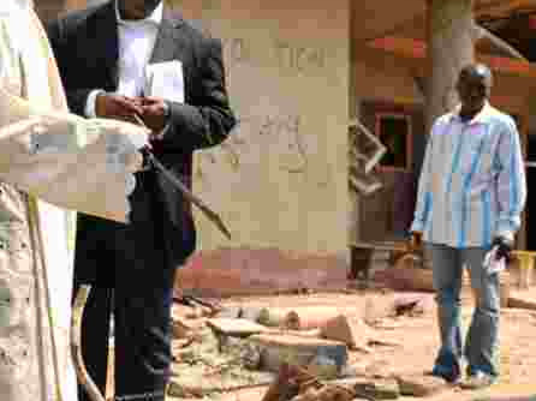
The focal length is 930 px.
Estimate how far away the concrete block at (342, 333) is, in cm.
622.3
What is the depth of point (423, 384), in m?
4.898
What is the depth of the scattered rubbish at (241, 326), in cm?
592.6
